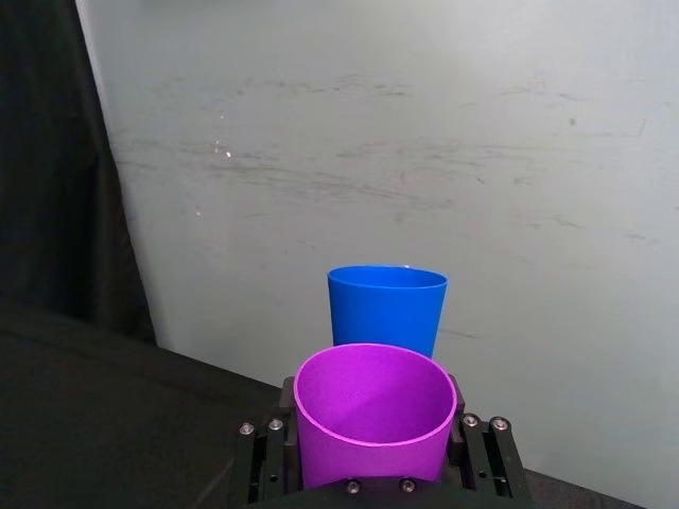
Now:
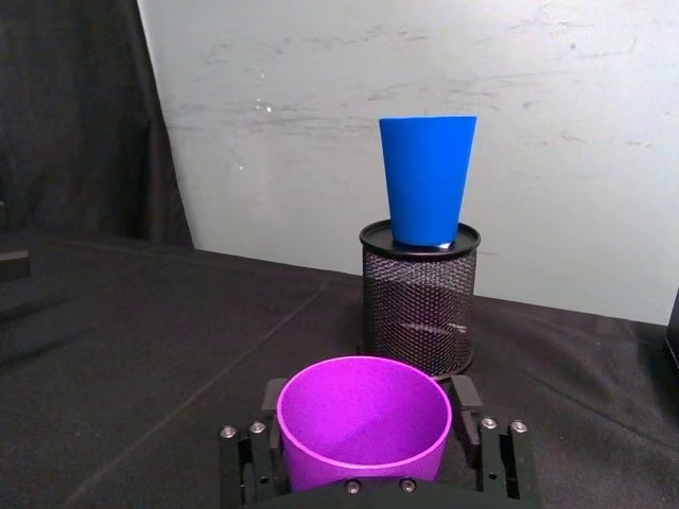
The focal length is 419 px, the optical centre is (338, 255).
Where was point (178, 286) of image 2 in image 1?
[88, 413]
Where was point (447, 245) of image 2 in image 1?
hidden
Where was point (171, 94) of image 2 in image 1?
[121, 127]
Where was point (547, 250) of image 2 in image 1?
[534, 340]
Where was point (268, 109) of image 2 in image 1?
[228, 154]
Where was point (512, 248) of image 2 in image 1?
[495, 333]
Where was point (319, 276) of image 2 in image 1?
[264, 398]
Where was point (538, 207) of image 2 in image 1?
[525, 293]
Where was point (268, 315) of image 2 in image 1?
[188, 480]
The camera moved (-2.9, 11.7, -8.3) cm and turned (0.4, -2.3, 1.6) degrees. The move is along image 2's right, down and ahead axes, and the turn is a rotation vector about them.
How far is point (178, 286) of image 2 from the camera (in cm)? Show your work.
In image 1: (88, 413)
Lens distortion: small
Corrected for the turn = (88, 413) rotated by (-0.4, 2.3, -1.6) degrees = (114, 419)
Parallax in y = 419 − 286 = 133 px
Pixels from centre = 419 − 255 = 164 px
Depth = (focal length × move down − pixels from centre × move ahead) ÷ parallax = (419 × 11.7 − 164 × (-8.3)) ÷ 133 = (4902.3 − (-1361.2)) ÷ 133 = 6263.5 ÷ 133 = 47.1 cm
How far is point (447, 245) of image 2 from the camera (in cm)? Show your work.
In image 1: hidden, so can't triangulate
Depth ≈ 27.8 cm
